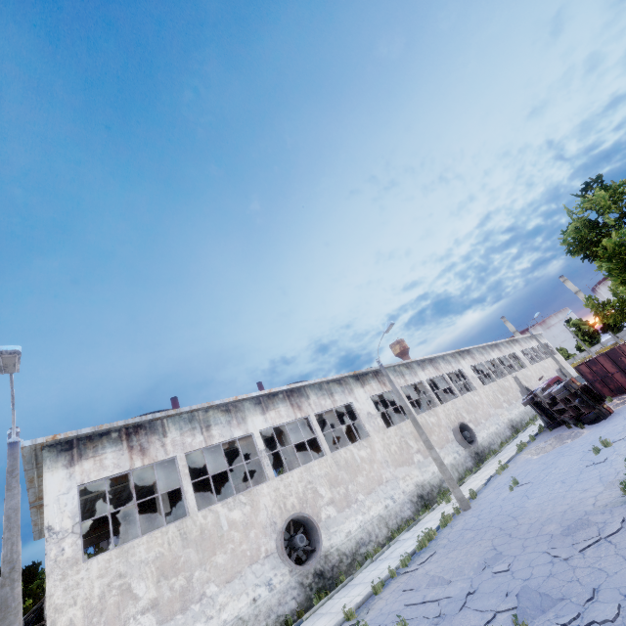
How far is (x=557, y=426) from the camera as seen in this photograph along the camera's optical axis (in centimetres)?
2458

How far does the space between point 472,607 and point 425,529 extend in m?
7.55

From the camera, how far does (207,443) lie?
1577 cm

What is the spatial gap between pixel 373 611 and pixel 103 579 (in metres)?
9.44

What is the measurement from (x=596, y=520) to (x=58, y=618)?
16.6 metres

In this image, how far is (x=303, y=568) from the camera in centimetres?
1385

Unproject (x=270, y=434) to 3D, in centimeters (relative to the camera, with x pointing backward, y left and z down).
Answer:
(-2102, 286, 818)

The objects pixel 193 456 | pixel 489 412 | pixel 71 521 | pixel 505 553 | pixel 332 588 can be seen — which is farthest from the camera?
pixel 489 412

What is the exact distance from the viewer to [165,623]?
1116 cm

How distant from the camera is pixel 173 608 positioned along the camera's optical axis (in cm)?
1150

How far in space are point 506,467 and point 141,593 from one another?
20684 mm

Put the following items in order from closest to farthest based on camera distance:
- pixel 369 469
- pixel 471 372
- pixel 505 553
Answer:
1. pixel 505 553
2. pixel 369 469
3. pixel 471 372

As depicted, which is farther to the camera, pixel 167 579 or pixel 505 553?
pixel 167 579

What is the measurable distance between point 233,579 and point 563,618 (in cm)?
1183

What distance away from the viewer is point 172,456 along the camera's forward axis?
14.6m

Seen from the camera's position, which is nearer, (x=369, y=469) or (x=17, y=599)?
(x=17, y=599)

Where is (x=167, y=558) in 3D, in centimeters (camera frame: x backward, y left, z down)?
(-1229, 570, 962)

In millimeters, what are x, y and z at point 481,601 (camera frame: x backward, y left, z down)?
(-7824, -4218, 7201)

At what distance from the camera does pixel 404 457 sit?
2200 centimetres

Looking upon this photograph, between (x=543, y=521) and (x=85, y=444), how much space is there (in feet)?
57.4

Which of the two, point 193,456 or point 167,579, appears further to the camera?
point 193,456

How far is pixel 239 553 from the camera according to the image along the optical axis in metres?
13.6

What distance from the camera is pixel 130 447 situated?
14.0 meters
